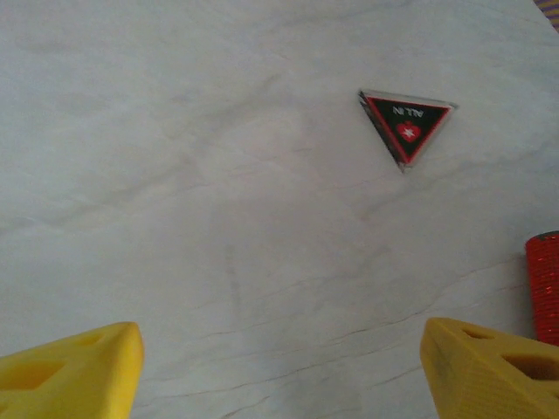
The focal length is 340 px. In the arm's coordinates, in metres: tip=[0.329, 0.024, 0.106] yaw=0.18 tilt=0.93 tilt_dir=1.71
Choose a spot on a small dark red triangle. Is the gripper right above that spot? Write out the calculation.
Small dark red triangle: at (404, 123)
Going straight down, the gripper lands at: (271, 361)
Error right in the image ≈ 0.088 m
Error up in the image ≈ 0.146 m
Image right, in the arm's axes = (cos(yaw), sin(yaw)) = (cos(0.18), sin(0.18)) = (0.984, 0.179)
Image up, in the arm's axes = (-sin(yaw), cos(yaw)) = (-0.179, 0.984)
Move = error right × image right + error up × image up = 0.088 × (0.984, 0.179) + 0.146 × (-0.179, 0.984) = (0.060, 0.159) m
New position = tip + move = (0.329, 0.024) + (0.060, 0.159) = (0.389, 0.183) m
Length of the move = √(0.060² + 0.159²) = 0.170 m
Lined up (within 0.02 m)? 0.170 ≥ 0.02, so no
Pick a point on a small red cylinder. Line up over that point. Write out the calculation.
Small red cylinder: at (543, 283)
Going straight down, the gripper lands at: (271, 361)
Error right in the image ≈ 0.132 m
Error up in the image ≈ 0.032 m
Image right, in the arm's axes = (cos(yaw), sin(yaw)) = (cos(0.18), sin(0.18)) = (0.984, 0.179)
Image up, in the arm's axes = (-sin(yaw), cos(yaw)) = (-0.179, 0.984)
Move = error right × image right + error up × image up = 0.132 × (0.984, 0.179) + 0.032 × (-0.179, 0.984) = (0.124, 0.055) m
New position = tip + move = (0.329, 0.024) + (0.124, 0.055) = (0.453, 0.079) m
Length of the move = √(0.124² + 0.055²) = 0.136 m
Lined up already (within 0.02 m)? 0.136 ≥ 0.02, so no
